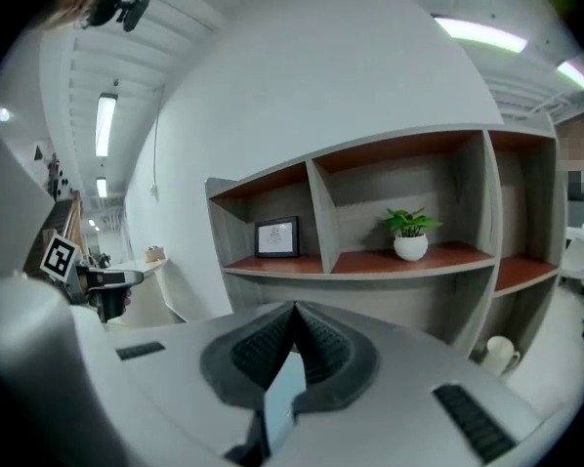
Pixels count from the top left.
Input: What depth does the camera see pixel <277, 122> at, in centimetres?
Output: Its depth is about 41 cm.
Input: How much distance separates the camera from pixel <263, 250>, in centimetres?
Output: About 45 cm from the camera.
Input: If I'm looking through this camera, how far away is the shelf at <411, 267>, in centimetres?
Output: The camera is 21 cm from the shelf at <411, 267>.
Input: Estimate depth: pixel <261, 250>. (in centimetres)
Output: Its depth is about 46 cm.
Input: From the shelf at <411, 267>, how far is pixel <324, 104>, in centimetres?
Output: approx 46 cm
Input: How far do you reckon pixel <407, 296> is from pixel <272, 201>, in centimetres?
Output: Around 46 cm.
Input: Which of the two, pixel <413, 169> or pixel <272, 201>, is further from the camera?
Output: The farther one is pixel <272, 201>.
